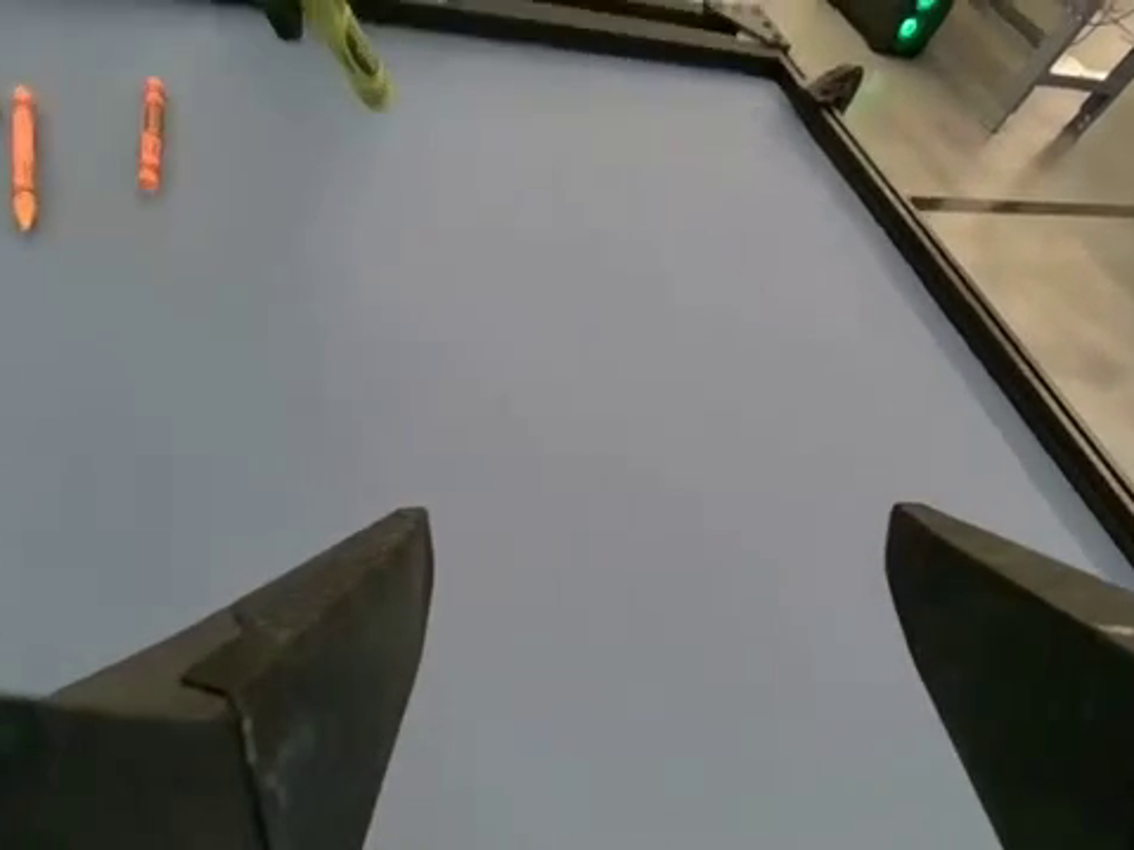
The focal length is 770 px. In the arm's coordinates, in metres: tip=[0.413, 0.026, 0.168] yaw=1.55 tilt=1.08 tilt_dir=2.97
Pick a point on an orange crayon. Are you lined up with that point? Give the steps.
Orange crayon: pixel (150, 152)
Where the gripper would land if it went straight down: (467, 823)
Gap right in the picture ~ -0.182 m
Gap up in the picture ~ 0.270 m
Picture right, in the arm's axes = (cos(yaw), sin(yaw)) = (cos(1.55), sin(1.55)) = (0.021, 1.000)
Picture up, in the arm's axes = (-sin(yaw), cos(yaw)) = (-1.000, 0.021)
Move = gap right * picture right + gap up * picture up = -0.182 * (0.021, 1.000) + 0.270 * (-1.000, 0.021) = (-0.274, -0.176) m
New position = tip + move = (0.413, 0.026) + (-0.274, -0.176) = (0.139, -0.150) m
Distance to move = sqrt((-0.274)**2 + (-0.176)**2) = 0.326 m
Lined up (within 0.02 m)? 0.326 >= 0.02, so no
